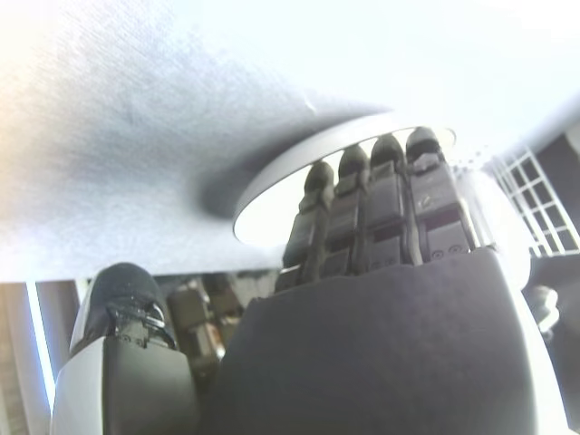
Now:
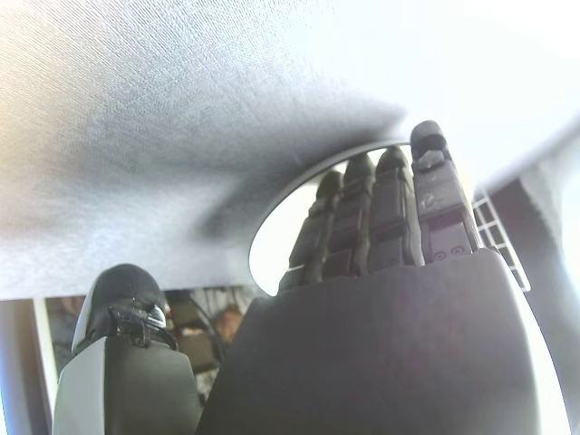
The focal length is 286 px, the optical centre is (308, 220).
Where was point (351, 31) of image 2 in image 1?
out of view
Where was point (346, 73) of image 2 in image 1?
out of view
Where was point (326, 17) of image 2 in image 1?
out of view
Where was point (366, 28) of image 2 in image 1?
out of view
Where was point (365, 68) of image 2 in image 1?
out of view
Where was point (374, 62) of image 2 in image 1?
out of view
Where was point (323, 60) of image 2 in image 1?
out of view
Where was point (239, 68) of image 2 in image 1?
out of view
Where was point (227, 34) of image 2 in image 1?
out of view
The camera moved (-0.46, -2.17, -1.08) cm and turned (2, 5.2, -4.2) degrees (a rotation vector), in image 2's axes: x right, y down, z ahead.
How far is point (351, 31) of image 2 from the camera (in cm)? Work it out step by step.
Same point in image 1: out of view, so can't triangulate
Depth ≈ 8.5 cm
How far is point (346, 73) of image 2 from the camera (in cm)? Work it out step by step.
Same point in image 1: out of view, so can't triangulate
Depth ≈ 10.4 cm
